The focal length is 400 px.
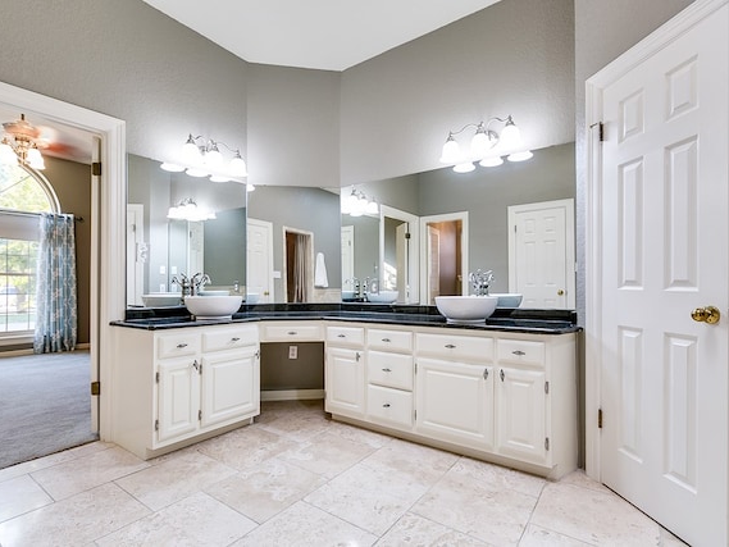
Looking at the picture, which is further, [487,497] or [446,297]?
[446,297]

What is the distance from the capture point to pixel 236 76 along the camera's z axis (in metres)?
3.50

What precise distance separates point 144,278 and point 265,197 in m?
1.24

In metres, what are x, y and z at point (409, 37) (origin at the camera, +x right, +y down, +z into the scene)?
(0.37, -1.96, 3.28)

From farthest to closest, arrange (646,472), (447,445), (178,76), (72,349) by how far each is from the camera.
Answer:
(72,349) > (178,76) > (447,445) > (646,472)

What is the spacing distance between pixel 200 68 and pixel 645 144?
317cm

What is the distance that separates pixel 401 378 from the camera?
265 cm

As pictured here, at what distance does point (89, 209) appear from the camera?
245 inches

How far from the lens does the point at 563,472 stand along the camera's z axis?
214cm

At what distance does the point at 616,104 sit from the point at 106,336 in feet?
10.9

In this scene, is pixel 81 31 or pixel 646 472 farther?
pixel 81 31

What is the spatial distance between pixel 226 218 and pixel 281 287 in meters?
0.76

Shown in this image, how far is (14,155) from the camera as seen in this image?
4.31 m

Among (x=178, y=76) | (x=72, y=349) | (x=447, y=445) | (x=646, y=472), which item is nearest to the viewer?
(x=646, y=472)

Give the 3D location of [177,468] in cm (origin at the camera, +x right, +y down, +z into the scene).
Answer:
(-106, 111, 224)

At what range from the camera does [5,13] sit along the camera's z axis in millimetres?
2156

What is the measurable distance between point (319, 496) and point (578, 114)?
2.52 m

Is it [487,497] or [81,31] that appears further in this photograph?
[81,31]

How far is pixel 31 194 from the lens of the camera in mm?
5727

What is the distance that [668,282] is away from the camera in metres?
1.72

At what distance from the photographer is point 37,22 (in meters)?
2.27

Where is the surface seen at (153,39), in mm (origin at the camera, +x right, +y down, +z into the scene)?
(-1543, -1711, 2873)

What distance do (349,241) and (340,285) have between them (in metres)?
0.41
